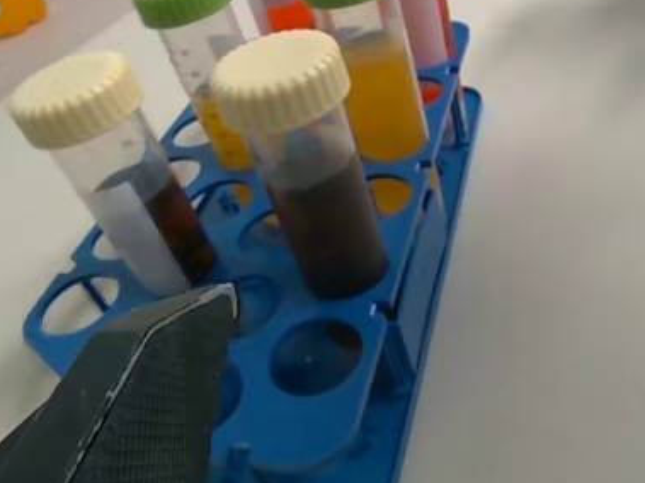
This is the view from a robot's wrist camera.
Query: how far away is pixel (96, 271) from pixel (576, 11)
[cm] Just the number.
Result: 30.7
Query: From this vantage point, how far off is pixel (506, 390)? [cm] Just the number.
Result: 21.4
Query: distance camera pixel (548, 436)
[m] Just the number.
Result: 0.197
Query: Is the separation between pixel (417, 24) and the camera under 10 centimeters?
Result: no
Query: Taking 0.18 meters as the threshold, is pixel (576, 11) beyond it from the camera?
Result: yes
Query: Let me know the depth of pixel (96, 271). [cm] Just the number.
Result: 24.4
